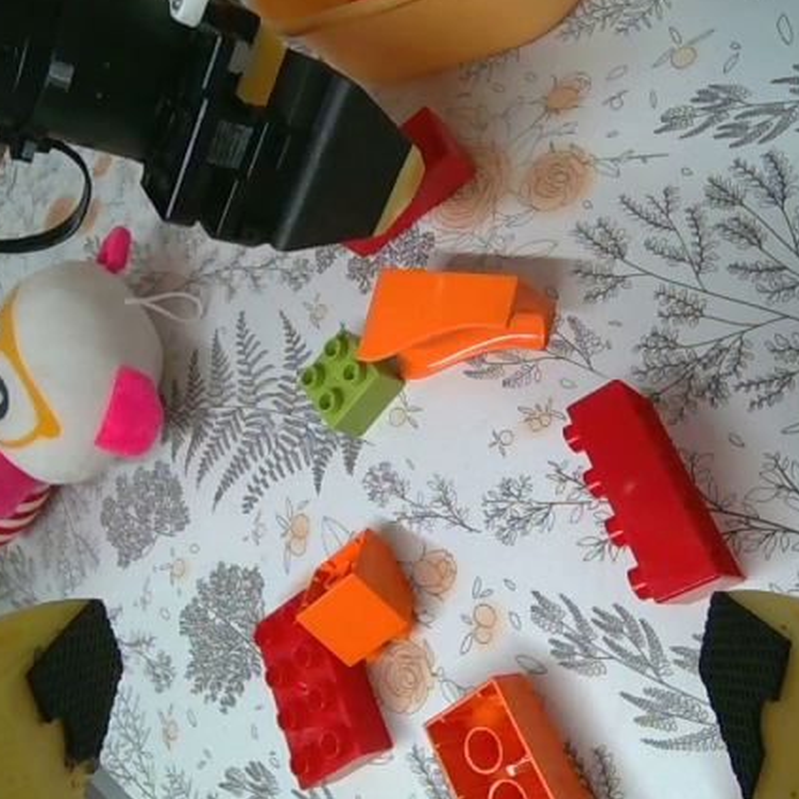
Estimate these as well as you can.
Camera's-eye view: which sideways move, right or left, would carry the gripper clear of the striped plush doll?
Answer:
right
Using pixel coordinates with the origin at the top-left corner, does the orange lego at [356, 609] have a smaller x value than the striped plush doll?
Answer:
no
